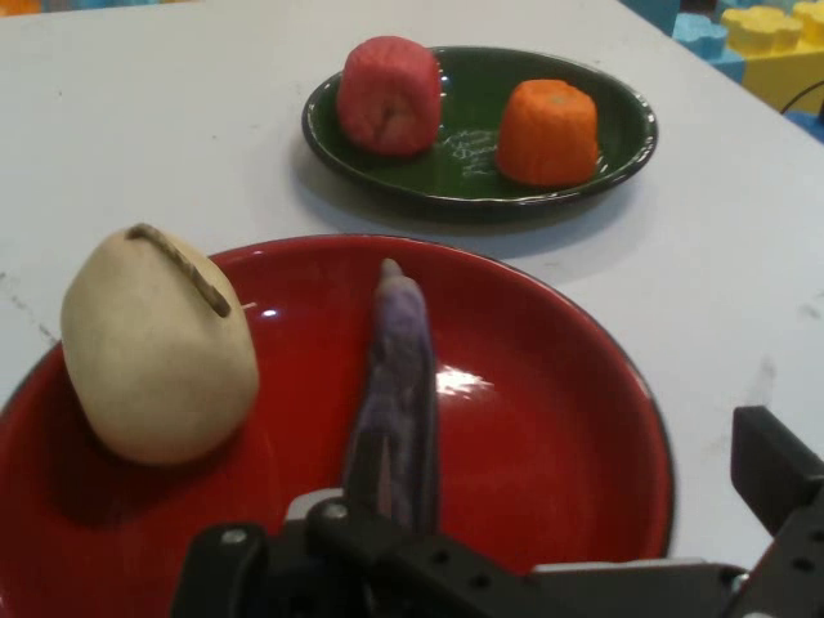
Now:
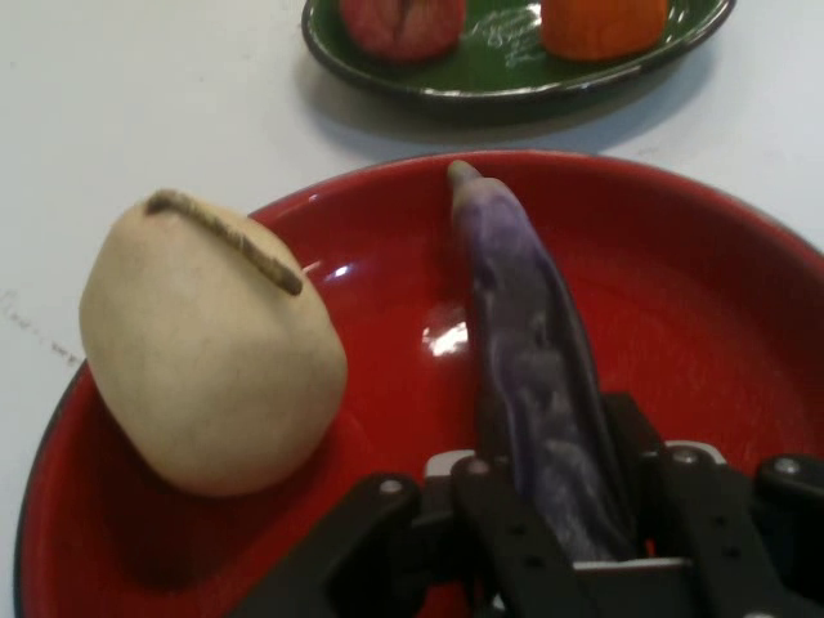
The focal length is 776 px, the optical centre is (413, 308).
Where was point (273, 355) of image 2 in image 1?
[198, 357]
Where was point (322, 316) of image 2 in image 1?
[245, 337]
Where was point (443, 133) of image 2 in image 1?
[397, 219]
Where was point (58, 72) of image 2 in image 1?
[96, 109]
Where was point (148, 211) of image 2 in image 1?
[129, 236]
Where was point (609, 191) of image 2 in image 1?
[500, 288]
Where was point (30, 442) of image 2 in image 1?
[2, 399]
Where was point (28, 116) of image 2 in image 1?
[62, 141]
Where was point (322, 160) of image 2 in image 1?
[293, 222]
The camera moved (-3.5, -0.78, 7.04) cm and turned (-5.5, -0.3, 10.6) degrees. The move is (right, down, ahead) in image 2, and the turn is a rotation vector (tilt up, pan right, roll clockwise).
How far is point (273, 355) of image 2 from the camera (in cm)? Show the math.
Match in image 1: (198, 357)
Lens distortion: small
With the camera's turn undone = (198, 357) rotated by (5.5, 0.3, -10.6) degrees = (209, 321)
Parallax in x = 209 − 273 = -64 px
Pixels from centre = 209 − 413 = -204 px
Depth = (focal length × move right − pixels from centre × move ahead) ÷ parallax = (776 × (-3.5) − (-204) × 7.04) ÷ (-64) = (-2716 − (-1436.16)) ÷ (-64) = -1279.84 ÷ (-64) = 20.0 cm
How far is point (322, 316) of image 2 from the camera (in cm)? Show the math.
Match in image 1: (245, 337)
Lens distortion: small
With the camera's turn undone = (245, 337) rotated by (5.5, 0.3, -10.6) degrees = (251, 293)
Parallax in x = 251 − 322 = -71 px
Pixels from centre = 251 − 413 = -162 px
Depth = (focal length × move right − pixels from centre × move ahead) ÷ parallax = (776 × (-3.5) − (-162) × 7.04) ÷ (-71) = (-2716 − (-1140.48)) ÷ (-71) = -1575.52 ÷ (-71) = 22.2 cm
